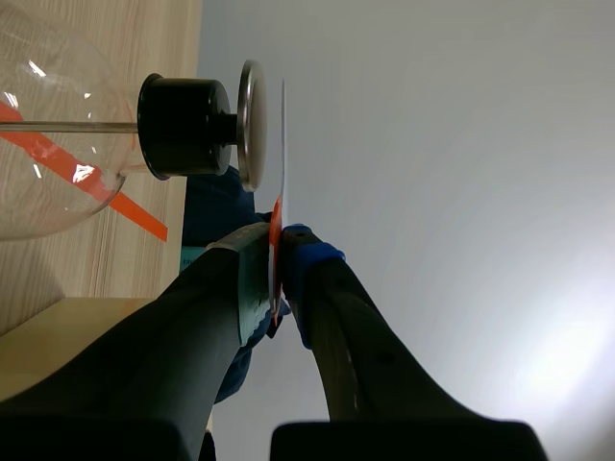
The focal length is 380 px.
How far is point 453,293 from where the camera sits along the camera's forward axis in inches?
51.26

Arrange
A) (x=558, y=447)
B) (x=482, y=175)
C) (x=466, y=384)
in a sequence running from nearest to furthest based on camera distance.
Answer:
(x=482, y=175) < (x=466, y=384) < (x=558, y=447)

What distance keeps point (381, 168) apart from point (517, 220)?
0.48 meters

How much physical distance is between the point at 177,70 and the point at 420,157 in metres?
0.72

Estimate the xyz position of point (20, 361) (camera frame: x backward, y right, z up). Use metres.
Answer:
(-0.191, -0.151, -0.069)

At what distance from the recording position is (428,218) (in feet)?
3.79

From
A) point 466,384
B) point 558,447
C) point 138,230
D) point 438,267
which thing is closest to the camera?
point 138,230

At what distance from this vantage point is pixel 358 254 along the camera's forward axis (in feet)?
3.98

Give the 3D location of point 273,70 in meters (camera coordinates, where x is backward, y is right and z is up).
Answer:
(-0.931, -0.100, 0.391)

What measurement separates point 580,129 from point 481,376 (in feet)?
3.33

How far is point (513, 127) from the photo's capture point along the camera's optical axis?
102.6 centimetres

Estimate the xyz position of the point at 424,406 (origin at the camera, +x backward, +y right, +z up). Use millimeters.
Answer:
(-57, 17, -27)

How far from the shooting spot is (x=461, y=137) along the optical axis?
103.5 centimetres

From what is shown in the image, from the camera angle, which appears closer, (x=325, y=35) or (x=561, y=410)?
(x=325, y=35)

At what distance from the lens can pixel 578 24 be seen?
2.997ft

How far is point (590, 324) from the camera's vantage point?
4.581ft

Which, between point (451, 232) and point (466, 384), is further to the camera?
point (466, 384)

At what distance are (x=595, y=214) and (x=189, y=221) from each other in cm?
121.9

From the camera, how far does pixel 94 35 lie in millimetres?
319

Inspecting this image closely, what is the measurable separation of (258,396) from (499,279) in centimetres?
103.9

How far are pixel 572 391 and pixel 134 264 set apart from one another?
189.3 cm

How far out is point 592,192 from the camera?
112.6 cm

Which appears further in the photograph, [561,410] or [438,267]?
[561,410]
